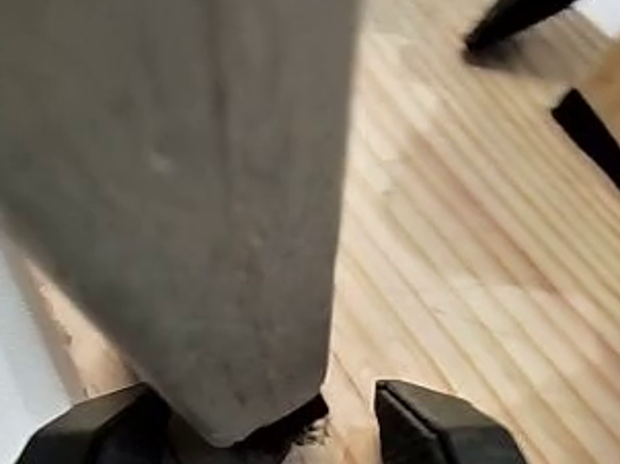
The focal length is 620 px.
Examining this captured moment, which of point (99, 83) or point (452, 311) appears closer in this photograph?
point (99, 83)

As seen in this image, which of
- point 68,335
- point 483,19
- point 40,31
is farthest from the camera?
point 483,19

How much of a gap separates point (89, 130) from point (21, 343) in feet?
0.334

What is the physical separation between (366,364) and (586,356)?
0.135 feet

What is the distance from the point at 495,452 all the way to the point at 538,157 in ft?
0.302

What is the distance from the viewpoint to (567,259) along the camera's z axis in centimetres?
13.0

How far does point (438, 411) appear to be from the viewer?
3.23 inches

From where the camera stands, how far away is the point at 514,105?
0.155m

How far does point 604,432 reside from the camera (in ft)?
0.350

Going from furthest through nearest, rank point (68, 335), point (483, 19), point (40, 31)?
point (483, 19)
point (68, 335)
point (40, 31)

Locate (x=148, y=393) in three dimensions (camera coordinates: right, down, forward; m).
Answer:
(-0.023, 0.023, 0.086)

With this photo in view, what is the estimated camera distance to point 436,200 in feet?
0.443

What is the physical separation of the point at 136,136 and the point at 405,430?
5.5 cm

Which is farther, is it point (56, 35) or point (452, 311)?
point (452, 311)

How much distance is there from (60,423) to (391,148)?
0.093m

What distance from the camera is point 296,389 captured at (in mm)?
87

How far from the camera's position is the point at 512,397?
10.9 centimetres

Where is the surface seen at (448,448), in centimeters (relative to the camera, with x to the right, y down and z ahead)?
(1.6, 2.4, 6.9)

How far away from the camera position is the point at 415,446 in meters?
0.076

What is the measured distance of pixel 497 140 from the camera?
0.485 ft

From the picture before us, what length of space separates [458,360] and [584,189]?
0.173 feet

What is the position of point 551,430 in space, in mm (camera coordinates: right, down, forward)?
(41, 34, 105)

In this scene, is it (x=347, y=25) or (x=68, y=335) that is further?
(x=68, y=335)
